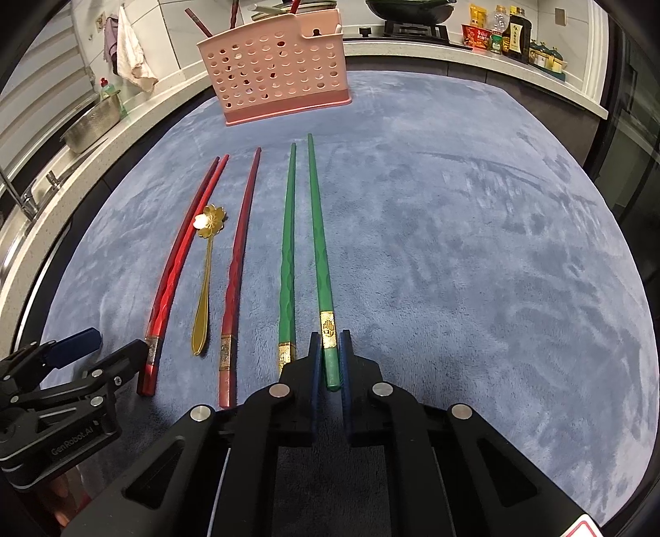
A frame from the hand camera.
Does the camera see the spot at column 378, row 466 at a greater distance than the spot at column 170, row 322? No.
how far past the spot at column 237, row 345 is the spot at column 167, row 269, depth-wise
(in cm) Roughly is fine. 4
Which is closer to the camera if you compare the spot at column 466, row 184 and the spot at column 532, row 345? spot at column 532, row 345
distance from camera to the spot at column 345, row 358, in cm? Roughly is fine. 10
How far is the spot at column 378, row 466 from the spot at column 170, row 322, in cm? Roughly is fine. 15
